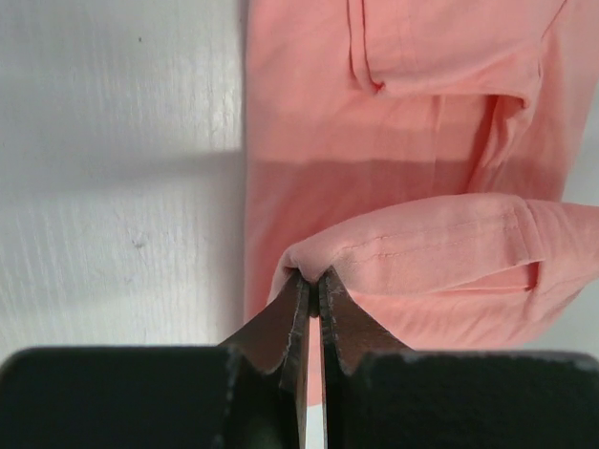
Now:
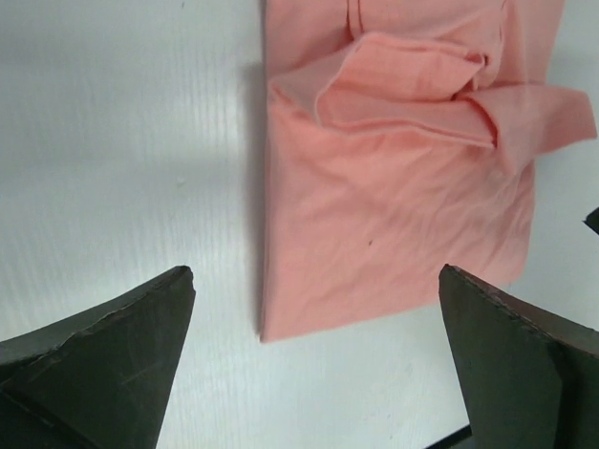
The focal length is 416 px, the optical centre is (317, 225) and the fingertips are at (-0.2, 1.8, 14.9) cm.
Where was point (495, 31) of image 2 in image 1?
[532, 68]
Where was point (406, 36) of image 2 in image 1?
[422, 82]
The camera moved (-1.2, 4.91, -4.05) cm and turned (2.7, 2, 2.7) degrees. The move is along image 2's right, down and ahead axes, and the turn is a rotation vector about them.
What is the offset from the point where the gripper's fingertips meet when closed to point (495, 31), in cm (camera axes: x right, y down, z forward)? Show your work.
Same point in image 1: (532, 68)
Lens distortion: small
Corrected for the turn = (532, 68) rotated by (-2.7, -2, -2.7) degrees = (504, 83)
Shift in y = 83 - 31 = 52 px
Pixels from centre = 83 - 225 = -142 px
Depth = (focal length · move down - pixels from centre · move ahead) / shift = (416 · 4.91 - (-142) · (-4.05)) / 52 = (2042.56 - 575.1) / 52 = 1467.46 / 52 = 28.2 cm
Right of the camera ≈ 12.3 cm
Down from the camera ≈ -13.4 cm
Offset = (right, down, depth) - fingertips = (12.3, -13.4, 28.2) - (-0.2, 1.8, 14.9) = (12.5, -15.2, 13.3) cm
Between the fingers? no
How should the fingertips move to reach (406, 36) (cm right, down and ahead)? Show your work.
Same point in image 1: (422, 82)
Lens distortion: small
Corrected for the turn = (422, 82) rotated by (-2.7, -2, -2.7) degrees = (399, 100)
Shift in y = 100 - 36 = 64 px
Pixels from centre = 100 - 225 = -125 px
Depth = (focal length · move down - pixels from centre · move ahead) / shift = (416 · 4.91 - (-125) · (-4.05)) / 64 = (2042.56 - 506.25) / 64 = 1536.31 / 64 = 24.0 cm
Right of the camera ≈ 5.2 cm
Down from the camera ≈ -11.0 cm
Offset = (right, down, depth) - fingertips = (5.2, -11.0, 24.0) - (-0.2, 1.8, 14.9) = (5.4, -12.8, 9.1) cm
Between the fingers? no
